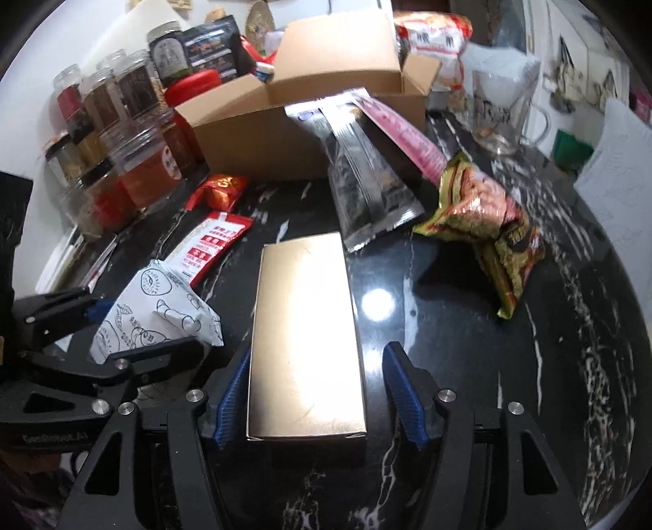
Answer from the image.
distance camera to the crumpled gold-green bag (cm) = 11.2
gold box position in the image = (306,347)
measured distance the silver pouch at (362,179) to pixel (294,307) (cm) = 10.0
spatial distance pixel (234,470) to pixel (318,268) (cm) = 11.6
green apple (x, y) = not in the image
